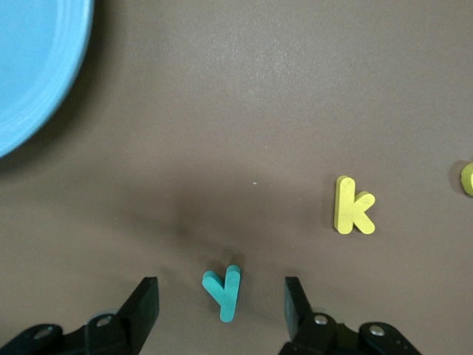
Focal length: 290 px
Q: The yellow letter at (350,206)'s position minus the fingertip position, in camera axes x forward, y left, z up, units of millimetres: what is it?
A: -1, -74, 47
